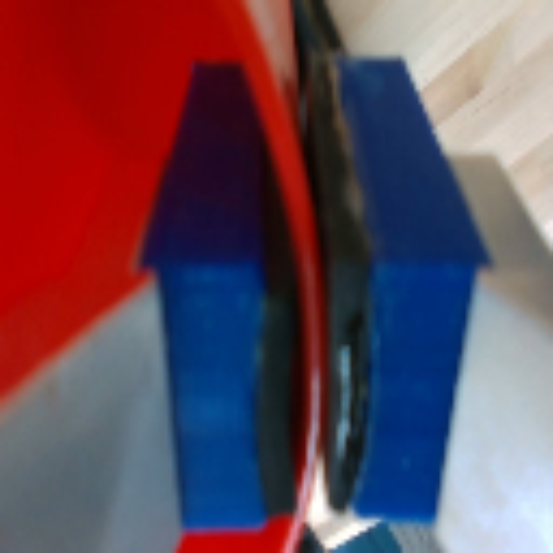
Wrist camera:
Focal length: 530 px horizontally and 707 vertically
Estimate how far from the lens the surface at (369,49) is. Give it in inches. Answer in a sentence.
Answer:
It's about 19.0 inches away.
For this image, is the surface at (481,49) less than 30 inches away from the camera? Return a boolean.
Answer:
True
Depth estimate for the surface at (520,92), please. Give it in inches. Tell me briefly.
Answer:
Maybe 19.6 inches.
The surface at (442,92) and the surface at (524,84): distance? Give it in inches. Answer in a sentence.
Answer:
The distance is about 2.9 inches.
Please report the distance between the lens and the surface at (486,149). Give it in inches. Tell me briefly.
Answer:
Estimated at 20.3 inches.
